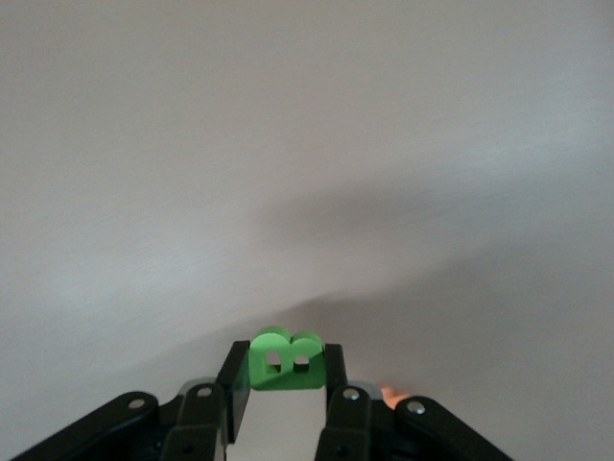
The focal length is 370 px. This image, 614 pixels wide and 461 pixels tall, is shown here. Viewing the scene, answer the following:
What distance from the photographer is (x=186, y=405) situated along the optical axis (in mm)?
114

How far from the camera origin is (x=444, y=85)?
0.22m

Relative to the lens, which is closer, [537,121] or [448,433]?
[448,433]

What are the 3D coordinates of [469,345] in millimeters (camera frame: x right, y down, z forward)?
(93, 64, 215)

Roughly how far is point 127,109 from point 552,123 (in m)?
0.25

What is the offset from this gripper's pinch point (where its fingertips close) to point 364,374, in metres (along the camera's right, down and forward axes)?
(0.041, 0.018, 0.049)

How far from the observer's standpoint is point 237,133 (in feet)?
0.70

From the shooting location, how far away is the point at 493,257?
8.52 inches

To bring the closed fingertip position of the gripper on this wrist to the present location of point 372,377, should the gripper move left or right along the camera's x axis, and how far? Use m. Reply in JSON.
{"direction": "right", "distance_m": 0.046}

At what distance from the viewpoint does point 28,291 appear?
20.7 cm

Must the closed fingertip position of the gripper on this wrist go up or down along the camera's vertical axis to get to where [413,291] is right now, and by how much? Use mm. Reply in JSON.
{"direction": "up", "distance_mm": 29}

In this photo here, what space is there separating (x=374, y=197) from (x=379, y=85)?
65 mm

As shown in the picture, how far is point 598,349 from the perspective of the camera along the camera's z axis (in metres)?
0.22

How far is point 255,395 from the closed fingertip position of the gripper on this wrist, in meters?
0.06

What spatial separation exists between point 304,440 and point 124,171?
18.4 centimetres

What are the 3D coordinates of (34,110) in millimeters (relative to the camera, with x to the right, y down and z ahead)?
(-156, -70, 209)

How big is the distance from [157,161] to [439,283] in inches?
6.94

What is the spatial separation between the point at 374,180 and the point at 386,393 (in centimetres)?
12.3

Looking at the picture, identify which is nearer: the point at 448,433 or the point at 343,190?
the point at 448,433

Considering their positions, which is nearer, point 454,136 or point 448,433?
point 448,433

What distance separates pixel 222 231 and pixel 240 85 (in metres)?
0.08

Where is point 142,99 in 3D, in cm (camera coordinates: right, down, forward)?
(-9.6, -7.7, 21.1)

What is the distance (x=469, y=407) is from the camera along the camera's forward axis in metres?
0.21

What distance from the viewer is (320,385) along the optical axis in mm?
151

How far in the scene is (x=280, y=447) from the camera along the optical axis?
0.691 feet
